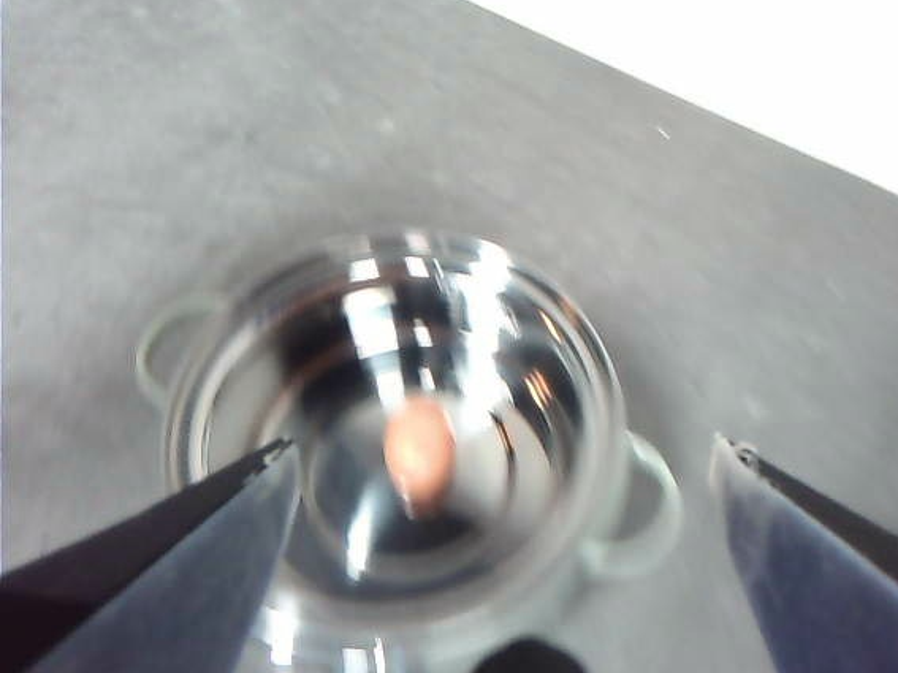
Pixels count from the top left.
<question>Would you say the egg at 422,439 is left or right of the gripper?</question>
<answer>Easy: left.</answer>
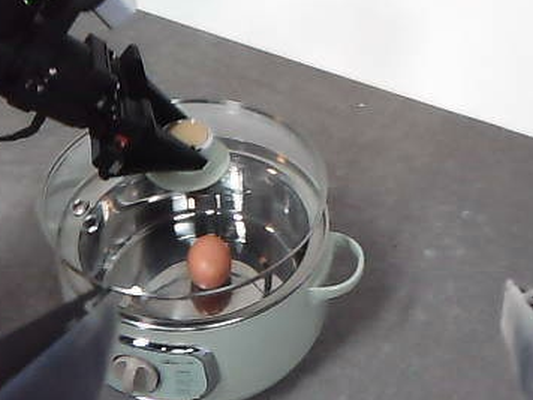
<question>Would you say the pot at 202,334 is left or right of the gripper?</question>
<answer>Easy: left.</answer>
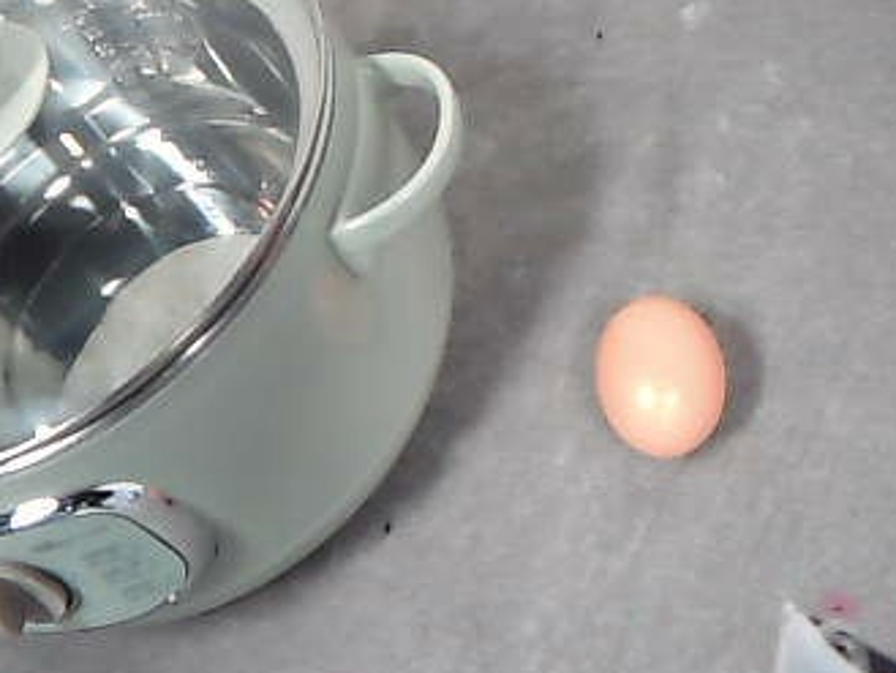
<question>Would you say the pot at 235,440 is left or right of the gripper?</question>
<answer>Easy: left.</answer>
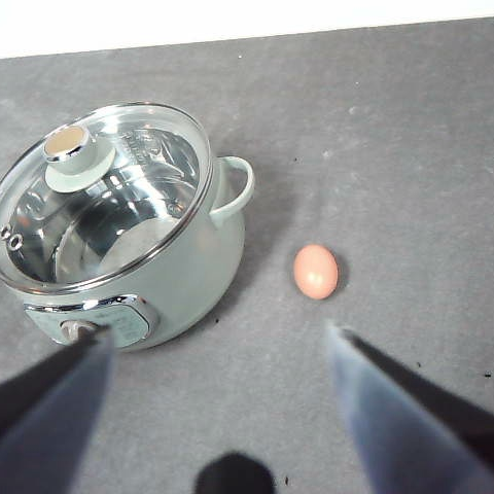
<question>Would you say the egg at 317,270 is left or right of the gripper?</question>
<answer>Easy: right.</answer>
